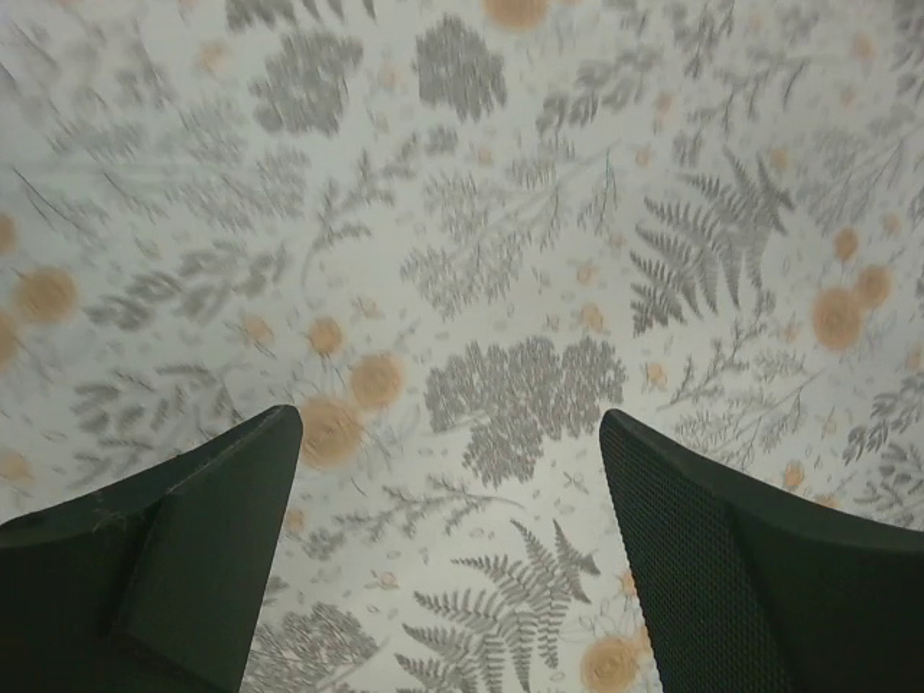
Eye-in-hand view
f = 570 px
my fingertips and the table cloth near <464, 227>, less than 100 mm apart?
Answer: No.
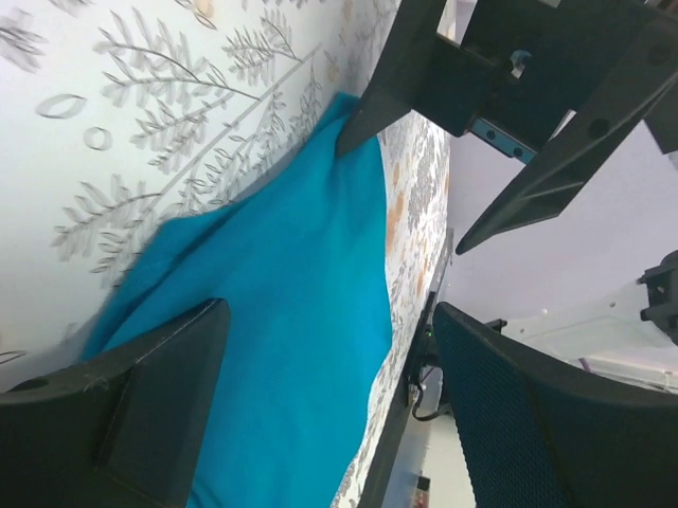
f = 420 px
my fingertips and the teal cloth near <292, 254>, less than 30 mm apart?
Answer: No.
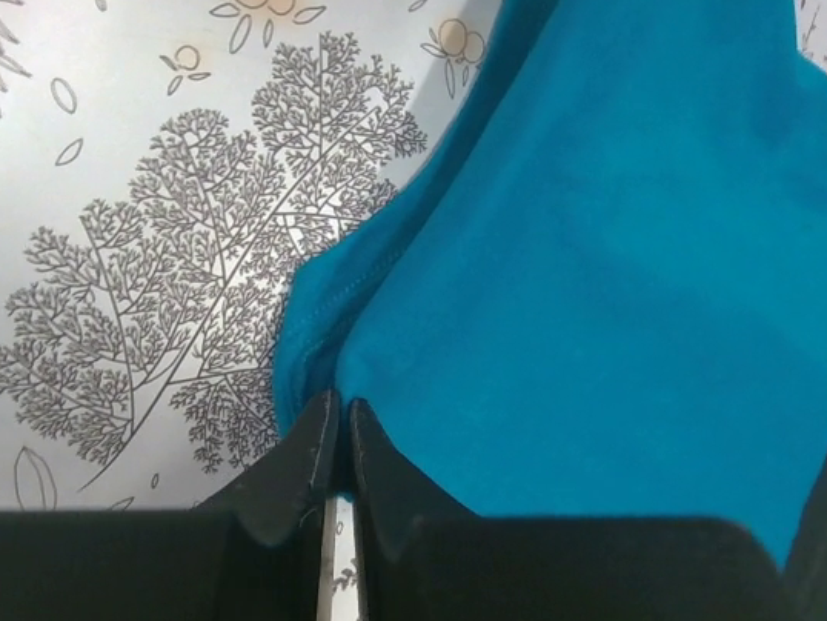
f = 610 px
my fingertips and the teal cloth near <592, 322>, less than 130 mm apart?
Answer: Yes.
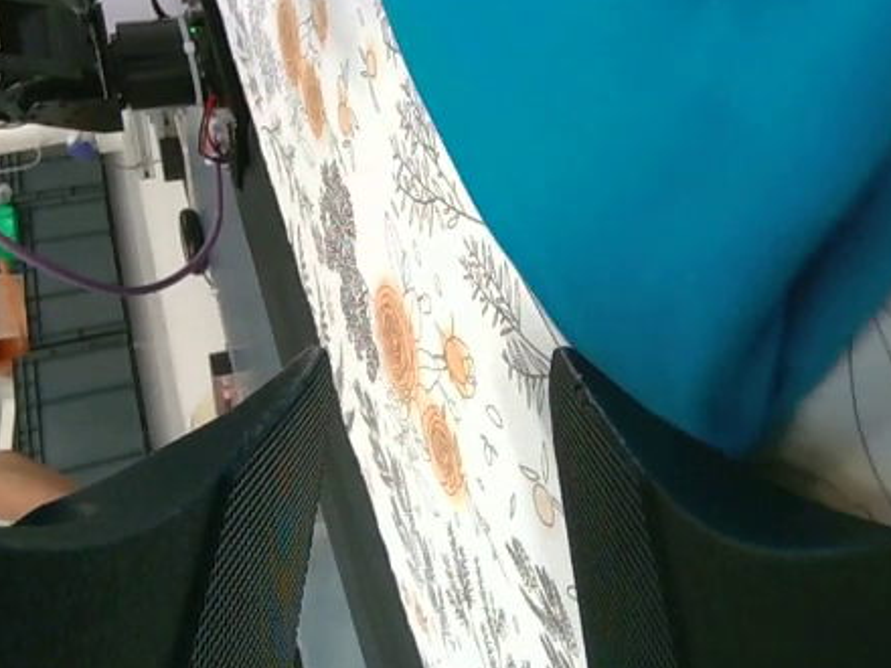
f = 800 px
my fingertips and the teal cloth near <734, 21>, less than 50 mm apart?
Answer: No.
